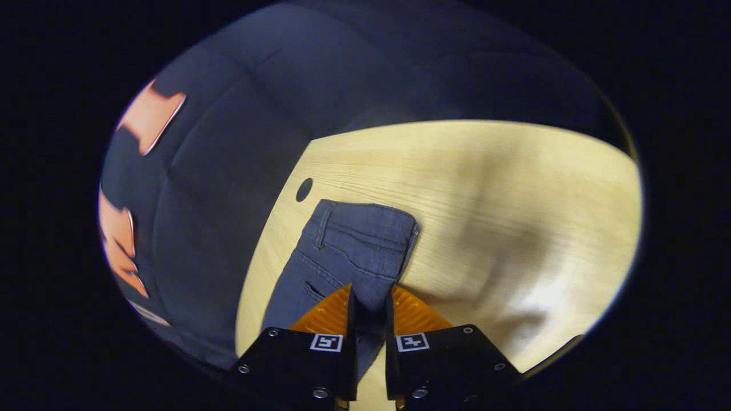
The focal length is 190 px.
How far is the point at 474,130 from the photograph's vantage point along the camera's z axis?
0.159m

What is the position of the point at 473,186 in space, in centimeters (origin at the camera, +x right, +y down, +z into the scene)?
(9.3, -2.4, 13.9)

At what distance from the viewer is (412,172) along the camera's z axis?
0.630 ft

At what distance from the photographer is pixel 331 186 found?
282 millimetres

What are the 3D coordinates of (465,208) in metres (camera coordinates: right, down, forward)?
(0.082, -0.002, 0.137)

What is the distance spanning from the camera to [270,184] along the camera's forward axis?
0.393 metres

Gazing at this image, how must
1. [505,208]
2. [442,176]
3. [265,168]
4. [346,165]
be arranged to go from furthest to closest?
[265,168]
[346,165]
[442,176]
[505,208]

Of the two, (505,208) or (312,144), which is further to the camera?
(312,144)

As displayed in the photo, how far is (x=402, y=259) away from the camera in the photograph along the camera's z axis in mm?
141

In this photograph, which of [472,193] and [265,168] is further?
[265,168]

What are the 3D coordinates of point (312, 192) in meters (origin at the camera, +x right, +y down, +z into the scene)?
(-0.097, -0.036, 0.313)

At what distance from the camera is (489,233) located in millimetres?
115

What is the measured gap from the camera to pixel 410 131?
0.225 metres

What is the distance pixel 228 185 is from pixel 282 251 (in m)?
0.216

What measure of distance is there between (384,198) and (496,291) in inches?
6.02

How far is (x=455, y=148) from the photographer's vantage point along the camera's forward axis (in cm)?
16.7

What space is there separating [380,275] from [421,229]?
5.8 cm

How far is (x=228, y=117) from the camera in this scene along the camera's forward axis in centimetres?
25.6

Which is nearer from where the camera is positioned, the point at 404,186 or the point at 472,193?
the point at 472,193

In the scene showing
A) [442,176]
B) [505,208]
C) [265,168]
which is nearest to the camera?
[505,208]

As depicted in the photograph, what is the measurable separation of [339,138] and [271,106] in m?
0.197

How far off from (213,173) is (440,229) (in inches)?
17.11

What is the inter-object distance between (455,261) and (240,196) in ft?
1.407
